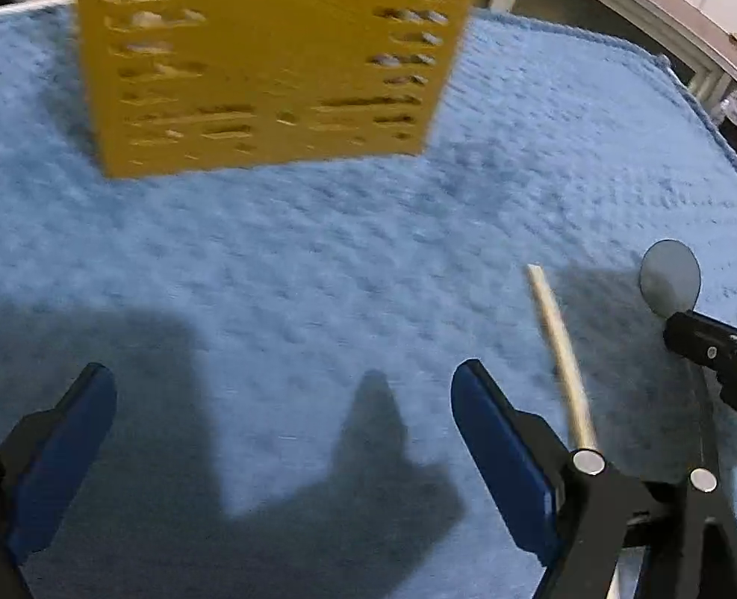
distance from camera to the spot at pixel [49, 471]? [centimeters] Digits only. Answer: 7.0
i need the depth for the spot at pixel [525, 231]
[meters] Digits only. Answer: 0.210
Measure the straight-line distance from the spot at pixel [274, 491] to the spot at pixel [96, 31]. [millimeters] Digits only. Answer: 156
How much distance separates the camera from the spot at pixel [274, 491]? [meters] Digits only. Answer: 0.129
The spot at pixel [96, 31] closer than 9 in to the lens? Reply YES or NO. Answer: YES.
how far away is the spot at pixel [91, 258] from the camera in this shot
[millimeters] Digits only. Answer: 148
